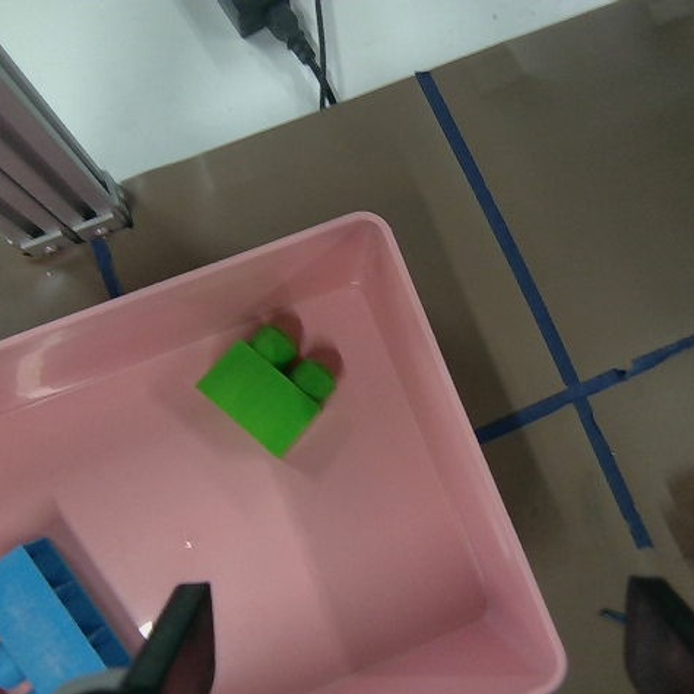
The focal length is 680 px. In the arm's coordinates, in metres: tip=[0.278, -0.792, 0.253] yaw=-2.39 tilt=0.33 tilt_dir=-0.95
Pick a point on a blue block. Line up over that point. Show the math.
Blue block: pixel (27, 599)
Spot straight below the gripper: (370, 538)
Offset right in the picture ≈ -0.187 m
Offset up in the picture ≈ -0.027 m
Picture right, in the arm's axes = (cos(yaw), sin(yaw)) = (cos(-2.39), sin(-2.39)) = (-0.731, -0.683)
Picture up, in the arm's axes = (-sin(yaw), cos(yaw)) = (0.683, -0.731)
Move = offset right × picture right + offset up × picture up = -0.187 × (-0.731, -0.683) + (-0.027) × (0.683, -0.731) = (0.118, 0.147) m
Target = tip + move = (0.278, -0.792) + (0.118, 0.147) = (0.396, -0.645) m
Distance to move = √(0.118² + 0.147²) = 0.189 m
Lined up to begin with (within 0.02 m)? 0.189 ≥ 0.02, so no
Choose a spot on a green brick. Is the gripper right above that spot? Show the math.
Green brick: pixel (243, 383)
Spot straight below the gripper: (370, 538)
Offset right in the picture ≈ -0.072 m
Offset up in the picture ≈ 0.088 m
Picture right, in the arm's axes = (cos(yaw), sin(yaw)) = (cos(-2.39), sin(-2.39)) = (-0.731, -0.683)
Picture up, in the arm's axes = (-sin(yaw), cos(yaw)) = (0.683, -0.731)
Move = offset right × picture right + offset up × picture up = -0.072 × (-0.731, -0.683) + 0.088 × (0.683, -0.731) = (0.113, -0.015) m
Target = tip + move = (0.278, -0.792) + (0.113, -0.015) = (0.391, -0.807) m
Distance to move = √(0.113² + (-0.015)²) = 0.114 m
Lined up (within 0.02 m)? 0.114 ≥ 0.02, so no
